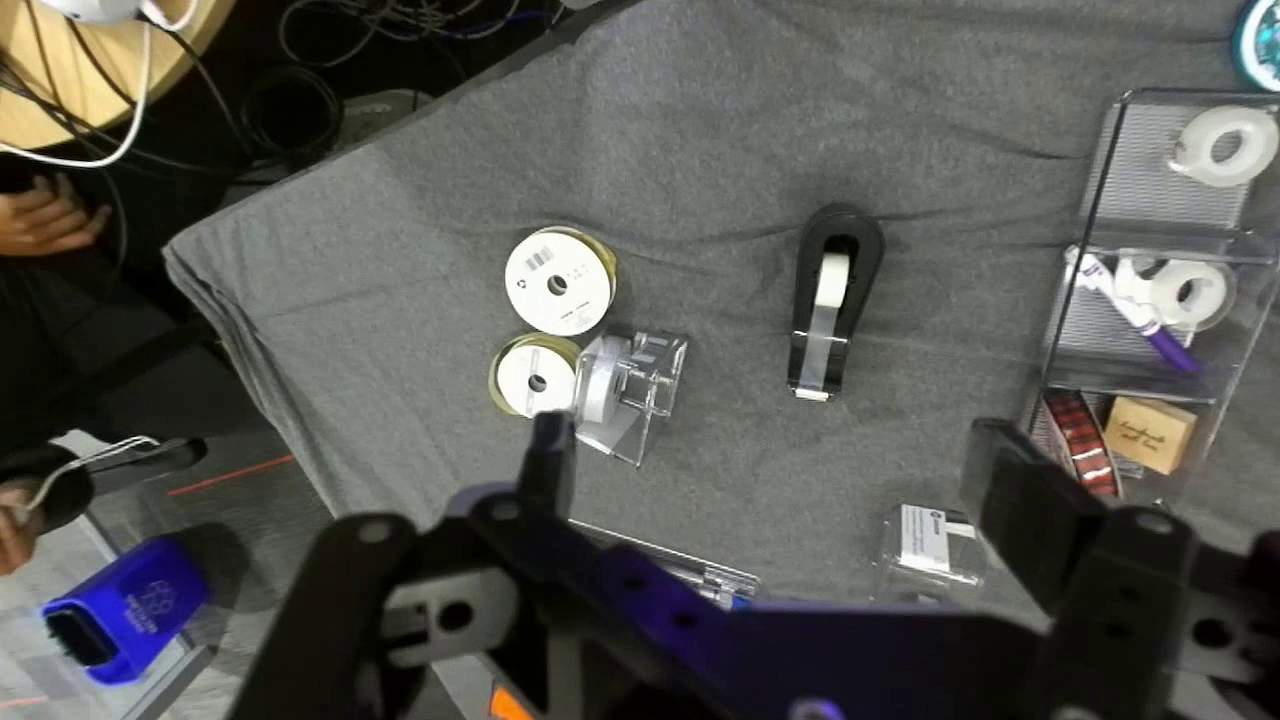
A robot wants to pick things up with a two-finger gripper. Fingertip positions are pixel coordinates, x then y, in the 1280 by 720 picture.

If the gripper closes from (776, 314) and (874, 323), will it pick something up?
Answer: Yes

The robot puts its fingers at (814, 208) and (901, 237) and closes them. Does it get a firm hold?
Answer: No

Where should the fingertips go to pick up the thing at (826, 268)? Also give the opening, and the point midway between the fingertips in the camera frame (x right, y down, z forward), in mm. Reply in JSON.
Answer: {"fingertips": [[783, 290], [873, 308]], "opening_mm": 77, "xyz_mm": [159, -55, 627]}

